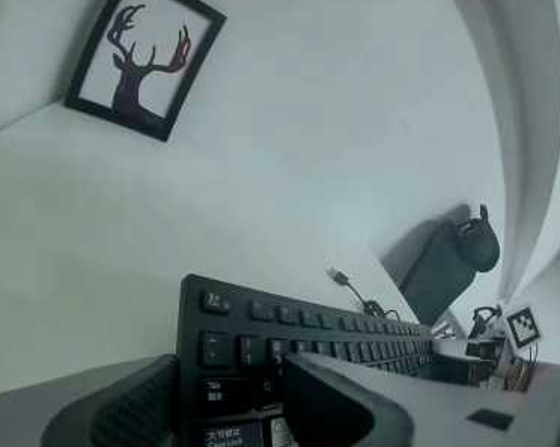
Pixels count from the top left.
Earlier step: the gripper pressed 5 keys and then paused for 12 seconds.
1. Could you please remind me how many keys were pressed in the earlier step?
The gripper pressed 5 keys in the earlier step.
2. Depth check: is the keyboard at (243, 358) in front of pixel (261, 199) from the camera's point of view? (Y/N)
Y.
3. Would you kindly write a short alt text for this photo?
A gripper reaches over a black keyboard on a white surface, with a framed deer picture nearby.
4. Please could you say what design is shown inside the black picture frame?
A dark silhouette of an antlered deer
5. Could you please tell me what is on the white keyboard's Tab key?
The keyboard is black, not white.
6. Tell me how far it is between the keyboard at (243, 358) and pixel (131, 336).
Best guess: 6.0 cm.
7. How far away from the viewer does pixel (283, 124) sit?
About 39.0 cm from the camera.
